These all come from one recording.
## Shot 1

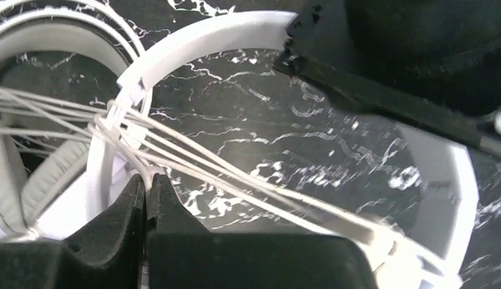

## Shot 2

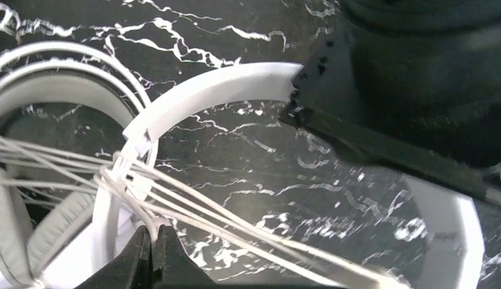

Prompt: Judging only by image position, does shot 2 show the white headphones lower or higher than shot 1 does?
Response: Lower.

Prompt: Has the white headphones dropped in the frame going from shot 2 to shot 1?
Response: No.

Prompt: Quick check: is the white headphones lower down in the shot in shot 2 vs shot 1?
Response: Yes.

